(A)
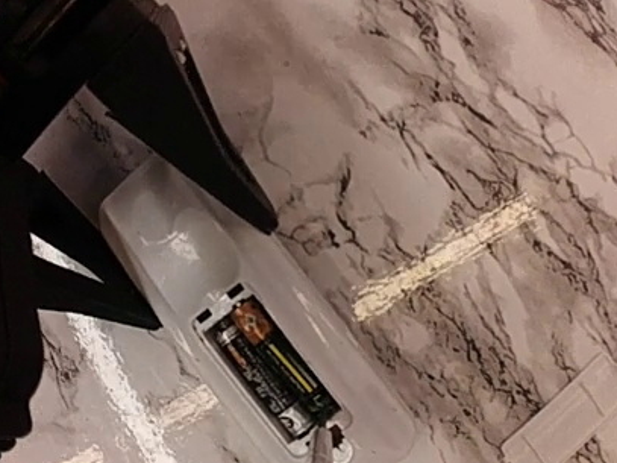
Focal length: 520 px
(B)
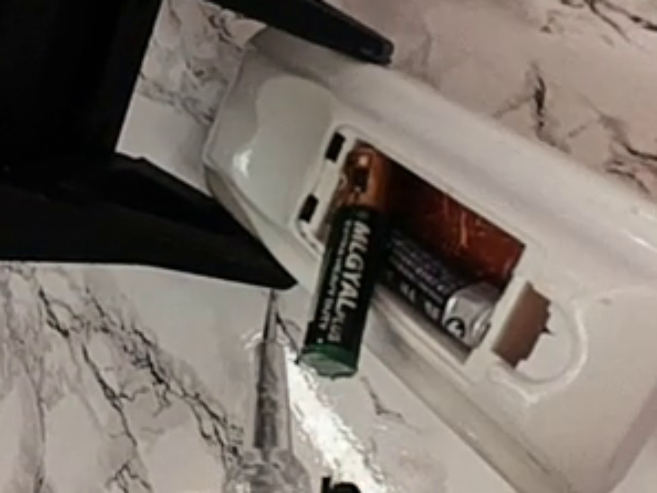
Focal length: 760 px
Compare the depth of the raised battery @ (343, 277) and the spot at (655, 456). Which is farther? spot at (655, 456)
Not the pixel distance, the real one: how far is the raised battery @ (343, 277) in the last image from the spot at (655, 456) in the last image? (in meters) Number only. 0.085
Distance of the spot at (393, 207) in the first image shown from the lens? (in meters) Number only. 0.188
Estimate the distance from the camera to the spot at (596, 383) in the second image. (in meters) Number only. 0.103
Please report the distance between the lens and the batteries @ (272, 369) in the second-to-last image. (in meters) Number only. 0.159
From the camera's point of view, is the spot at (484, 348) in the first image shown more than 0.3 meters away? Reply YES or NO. NO
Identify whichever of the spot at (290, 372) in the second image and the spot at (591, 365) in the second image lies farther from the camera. spot at (290, 372) in the second image
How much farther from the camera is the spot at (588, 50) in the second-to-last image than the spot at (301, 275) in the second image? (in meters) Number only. 0.038
